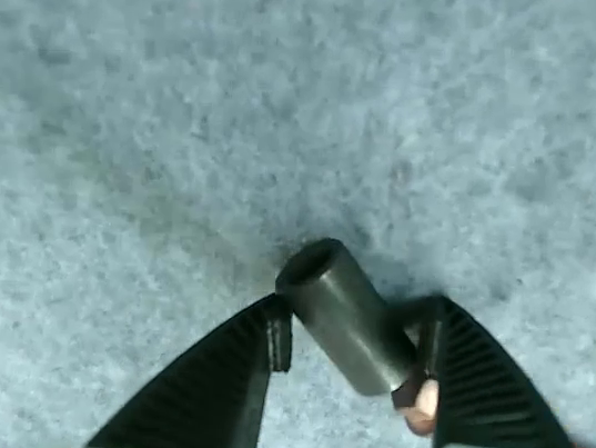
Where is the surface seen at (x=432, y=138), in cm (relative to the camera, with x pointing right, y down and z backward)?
(2.6, -1.7, -9.5)

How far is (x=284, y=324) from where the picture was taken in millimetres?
109

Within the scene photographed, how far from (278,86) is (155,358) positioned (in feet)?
0.284

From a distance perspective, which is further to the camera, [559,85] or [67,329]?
[67,329]

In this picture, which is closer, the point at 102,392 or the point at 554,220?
the point at 554,220

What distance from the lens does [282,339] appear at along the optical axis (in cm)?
11.0

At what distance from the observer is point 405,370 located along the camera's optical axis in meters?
0.110

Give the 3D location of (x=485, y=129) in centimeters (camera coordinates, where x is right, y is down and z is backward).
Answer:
(3.5, -1.8, -9.2)

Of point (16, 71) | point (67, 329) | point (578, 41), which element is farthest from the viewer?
point (67, 329)

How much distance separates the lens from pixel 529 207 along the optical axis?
9.8 centimetres

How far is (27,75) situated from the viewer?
0.105m

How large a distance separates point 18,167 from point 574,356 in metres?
0.136

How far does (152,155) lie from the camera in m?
0.109

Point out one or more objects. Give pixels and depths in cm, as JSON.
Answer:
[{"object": "slanted sleeve", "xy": [342, 315], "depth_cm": 10.4}, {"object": "carpet", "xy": [132, 111], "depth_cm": 10.5}]

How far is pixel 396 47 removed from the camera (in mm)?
88

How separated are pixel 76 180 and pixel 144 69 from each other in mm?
33

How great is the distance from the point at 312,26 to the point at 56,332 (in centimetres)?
11.1

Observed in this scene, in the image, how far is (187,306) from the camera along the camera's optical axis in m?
0.130
